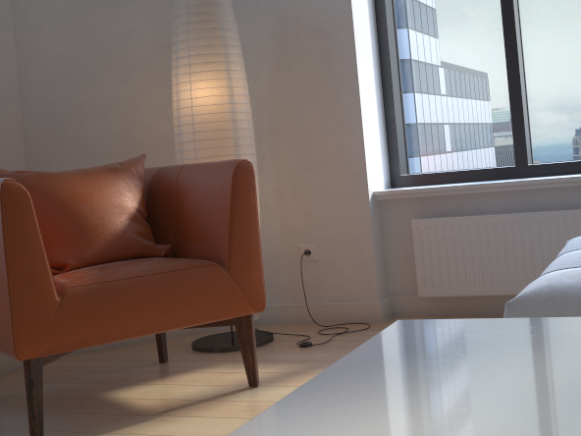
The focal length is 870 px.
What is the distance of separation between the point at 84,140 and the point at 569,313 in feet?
8.74

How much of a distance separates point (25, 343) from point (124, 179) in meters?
0.83

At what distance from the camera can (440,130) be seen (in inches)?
169

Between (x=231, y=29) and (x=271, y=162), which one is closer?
(x=231, y=29)

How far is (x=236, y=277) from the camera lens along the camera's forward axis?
2996mm

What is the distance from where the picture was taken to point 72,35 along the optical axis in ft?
13.0

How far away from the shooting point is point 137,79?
13.4ft

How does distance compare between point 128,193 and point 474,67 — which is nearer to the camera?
point 128,193

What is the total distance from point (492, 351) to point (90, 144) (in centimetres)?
299

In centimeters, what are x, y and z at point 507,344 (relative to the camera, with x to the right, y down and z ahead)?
(34, 20, 137)

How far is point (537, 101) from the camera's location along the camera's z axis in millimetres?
4098

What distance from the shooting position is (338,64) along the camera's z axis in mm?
4005

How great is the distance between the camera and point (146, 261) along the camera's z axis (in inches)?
118

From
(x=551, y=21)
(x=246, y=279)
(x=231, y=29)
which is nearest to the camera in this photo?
(x=246, y=279)

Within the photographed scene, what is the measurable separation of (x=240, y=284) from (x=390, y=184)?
4.95ft

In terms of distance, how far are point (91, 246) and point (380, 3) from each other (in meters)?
2.04

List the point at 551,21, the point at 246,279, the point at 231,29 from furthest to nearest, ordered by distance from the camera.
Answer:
the point at 551,21, the point at 231,29, the point at 246,279

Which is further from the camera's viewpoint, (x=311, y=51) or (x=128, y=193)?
(x=311, y=51)

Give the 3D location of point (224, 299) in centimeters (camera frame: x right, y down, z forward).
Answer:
(-22, 27, 297)

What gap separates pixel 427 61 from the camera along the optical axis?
14.1 feet

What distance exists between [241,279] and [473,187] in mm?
1346

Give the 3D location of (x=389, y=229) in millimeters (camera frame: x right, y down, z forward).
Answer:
(469, 53, 4133)

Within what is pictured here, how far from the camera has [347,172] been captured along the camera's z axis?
4.03m
